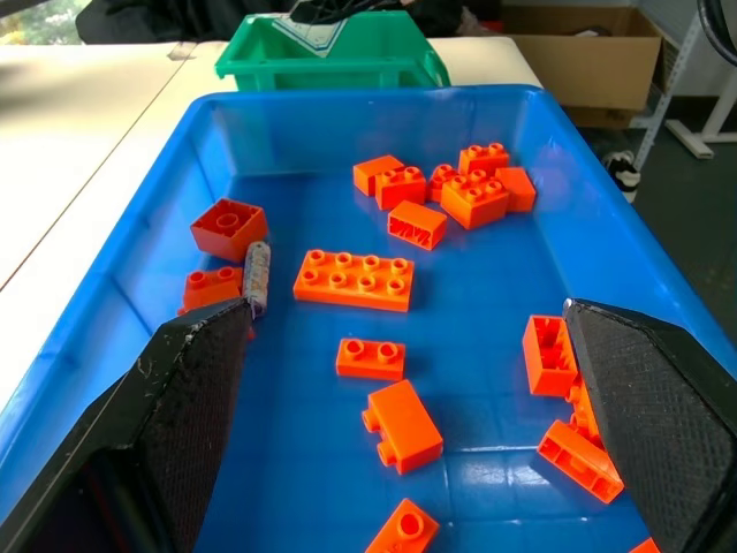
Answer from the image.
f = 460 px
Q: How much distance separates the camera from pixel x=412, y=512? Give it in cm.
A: 15.8 centimetres
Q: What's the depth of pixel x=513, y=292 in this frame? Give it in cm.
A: 24.7 centimetres
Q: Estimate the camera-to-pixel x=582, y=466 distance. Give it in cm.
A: 17.0 centimetres
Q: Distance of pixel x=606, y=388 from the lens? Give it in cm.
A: 8.3 centimetres
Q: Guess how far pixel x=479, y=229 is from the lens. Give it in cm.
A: 28.4 centimetres
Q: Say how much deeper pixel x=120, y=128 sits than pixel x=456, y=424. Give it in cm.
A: 23.5 centimetres
